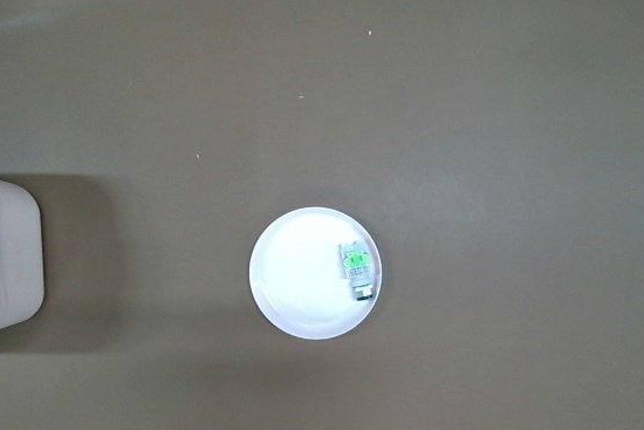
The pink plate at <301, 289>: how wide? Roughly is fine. 19 centimetres
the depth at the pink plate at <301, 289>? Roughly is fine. 64 centimetres
